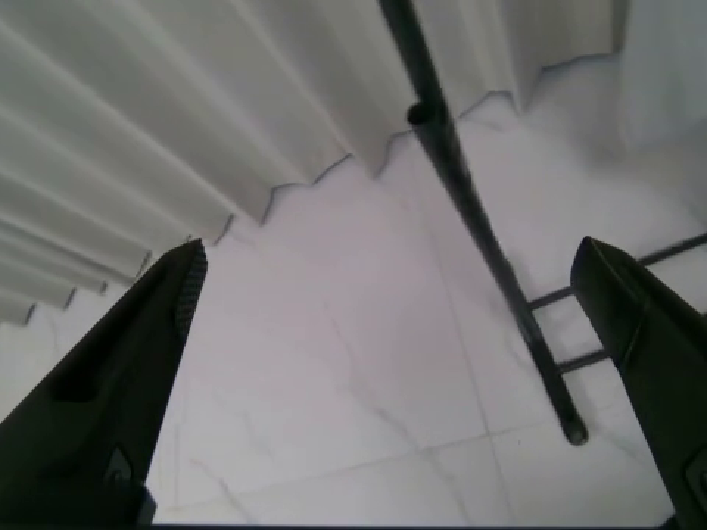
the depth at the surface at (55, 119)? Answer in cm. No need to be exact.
105 centimeters.
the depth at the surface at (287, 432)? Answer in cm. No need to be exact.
117 centimeters.
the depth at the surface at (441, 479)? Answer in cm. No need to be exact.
98 centimeters.
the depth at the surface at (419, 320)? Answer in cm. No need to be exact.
114 centimeters.
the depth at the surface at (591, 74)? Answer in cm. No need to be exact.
120 centimeters.
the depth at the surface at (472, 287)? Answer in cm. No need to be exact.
111 centimeters.
